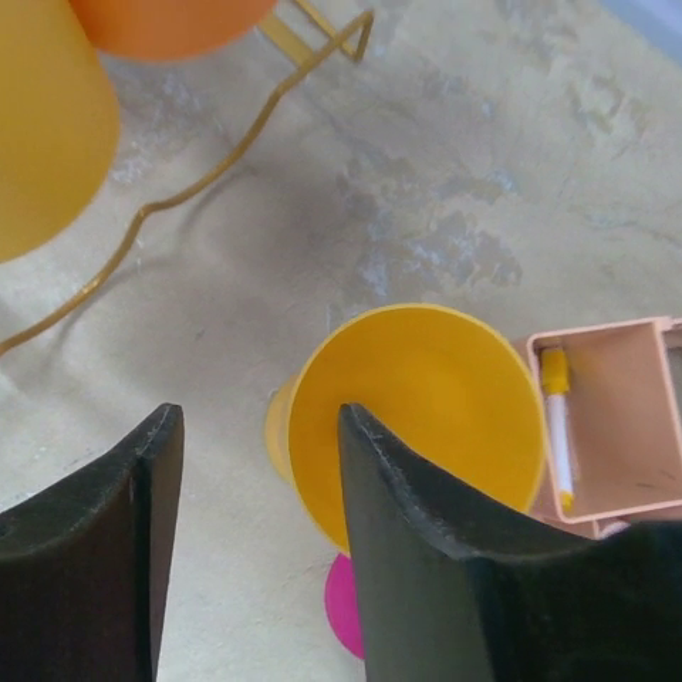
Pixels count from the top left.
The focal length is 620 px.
the yellow bowl at x=417, y=361 horizontal offset from tool tip	right by 53 millimetres
the yellow bowl at x=417, y=361 offset from fingertips along pointing direction	48 millimetres
